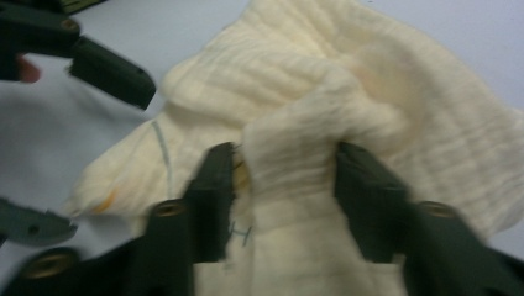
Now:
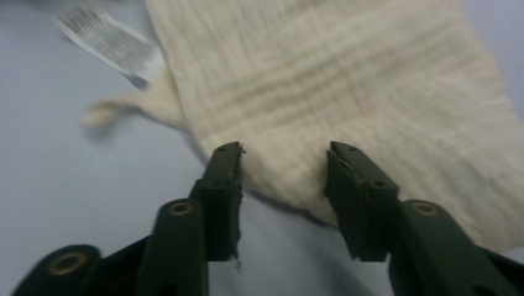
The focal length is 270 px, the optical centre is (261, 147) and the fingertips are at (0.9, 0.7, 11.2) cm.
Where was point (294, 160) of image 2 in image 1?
out of view
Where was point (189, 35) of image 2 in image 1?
[228, 260]
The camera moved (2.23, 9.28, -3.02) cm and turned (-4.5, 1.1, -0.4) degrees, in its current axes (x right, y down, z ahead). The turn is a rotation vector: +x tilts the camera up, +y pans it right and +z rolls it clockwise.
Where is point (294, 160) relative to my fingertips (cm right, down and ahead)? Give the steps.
Match in image 1: out of view, so can't triangulate
Estimated depth ≈ 10.7 cm
Right of the camera = (x − centre x) × depth / focal length = (294 − 261) × 10.7 / 270 = 1.3 cm
Down from the camera = (y − centre y) × depth / focal length = (160 − 147) × 10.7 / 270 = 0.5 cm
Offset = (right, down, depth) − fingertips = (1.3, 0.5, 10.7) − (0.9, 0.7, 11.2) = (0.4, -0.2, -0.5) cm
Between the fingers? yes
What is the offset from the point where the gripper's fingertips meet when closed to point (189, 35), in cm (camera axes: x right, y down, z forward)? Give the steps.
Match in image 1: (228, 260)
Lens distortion: small
Without the rotation = (228, 260) rotated by (4.5, -1.1, 0.4) degrees = (223, 236)
Shift in y = 236 − 35 = 201 px
Pixels from centre = 236 − 147 = 89 px
Depth = (focal length × move down − pixels from centre × move ahead) / shift = (270 × 9.28 − 89 × (-3.02)) / 201 = (2505.6 − (-268.78)) / 201 = 2774.38 / 201 = 13.8 cm
Right of the camera = (x − centre x) × depth / focal length = (189 − 261) × 13.8 / 270 = -3.7 cm
Down from the camera = (y − centre y) × depth / focal length = (35 − 147) × 13.8 / 270 = -5.7 cm
Offset = (right, down, depth) − fingertips = (-3.7, -5.7, 13.8) − (0.9, 0.7, 11.2) = (-4.6, -6.4, 2.6) cm
Between the fingers? no
